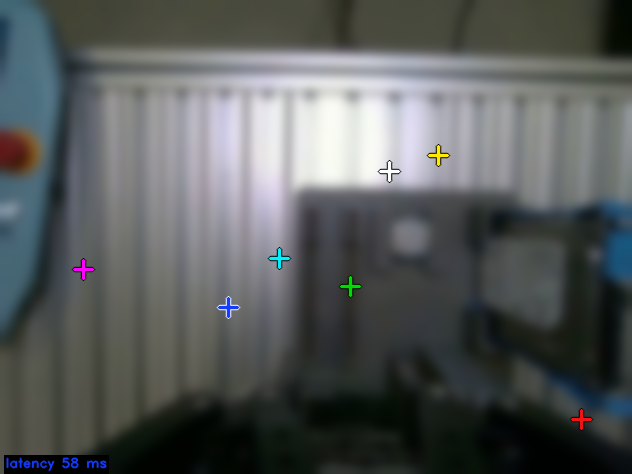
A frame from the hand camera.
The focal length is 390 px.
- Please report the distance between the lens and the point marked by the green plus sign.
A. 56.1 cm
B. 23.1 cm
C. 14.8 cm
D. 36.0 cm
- D. 36.0 cm
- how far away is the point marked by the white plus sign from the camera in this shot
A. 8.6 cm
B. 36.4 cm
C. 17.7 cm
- B. 36.4 cm
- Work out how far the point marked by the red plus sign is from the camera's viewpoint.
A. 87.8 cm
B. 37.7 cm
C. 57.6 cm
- B. 37.7 cm
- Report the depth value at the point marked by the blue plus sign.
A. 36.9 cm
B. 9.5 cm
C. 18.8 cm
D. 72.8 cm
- A. 36.9 cm
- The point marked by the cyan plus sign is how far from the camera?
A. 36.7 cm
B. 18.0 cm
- A. 36.7 cm
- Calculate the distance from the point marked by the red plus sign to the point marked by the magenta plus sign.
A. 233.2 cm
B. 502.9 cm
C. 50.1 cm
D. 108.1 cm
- C. 50.1 cm
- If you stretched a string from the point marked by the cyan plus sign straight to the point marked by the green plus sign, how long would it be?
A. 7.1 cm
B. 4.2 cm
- A. 7.1 cm
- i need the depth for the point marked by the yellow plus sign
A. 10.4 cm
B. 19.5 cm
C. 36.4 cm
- C. 36.4 cm
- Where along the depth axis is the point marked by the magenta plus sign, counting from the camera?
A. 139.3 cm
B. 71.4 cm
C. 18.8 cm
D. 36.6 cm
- D. 36.6 cm
